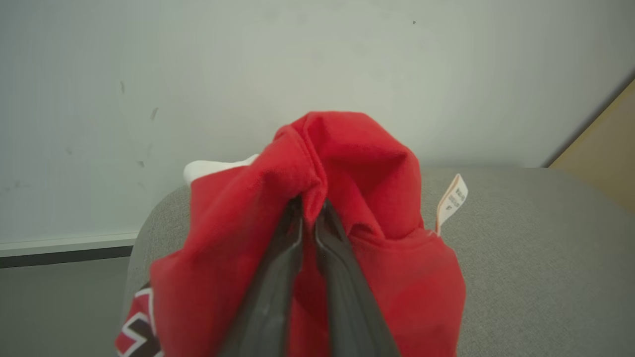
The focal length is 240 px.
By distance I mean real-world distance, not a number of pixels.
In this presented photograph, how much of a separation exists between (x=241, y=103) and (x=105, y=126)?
0.191 metres

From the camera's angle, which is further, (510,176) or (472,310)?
(510,176)

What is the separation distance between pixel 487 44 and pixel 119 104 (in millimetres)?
569

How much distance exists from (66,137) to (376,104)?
18.62 inches

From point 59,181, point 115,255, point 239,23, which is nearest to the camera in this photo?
point 239,23

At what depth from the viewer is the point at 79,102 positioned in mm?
291

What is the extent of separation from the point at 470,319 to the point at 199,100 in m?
0.403

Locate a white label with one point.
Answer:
(452, 196)

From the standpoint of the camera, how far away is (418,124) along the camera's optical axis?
46.7 centimetres

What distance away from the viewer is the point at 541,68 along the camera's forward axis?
0.438 meters

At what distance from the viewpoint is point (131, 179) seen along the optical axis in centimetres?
38.8

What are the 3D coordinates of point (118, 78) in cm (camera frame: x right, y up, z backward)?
(-25.3, 15.1, -28.6)

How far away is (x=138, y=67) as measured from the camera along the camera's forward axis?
0.285 meters

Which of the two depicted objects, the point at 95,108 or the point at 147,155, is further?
the point at 147,155

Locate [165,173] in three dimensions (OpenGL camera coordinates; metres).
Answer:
(-0.260, 0.042, -0.398)

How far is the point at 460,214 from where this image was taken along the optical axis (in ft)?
0.921

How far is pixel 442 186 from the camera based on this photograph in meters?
0.339

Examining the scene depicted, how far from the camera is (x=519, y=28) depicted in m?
0.369
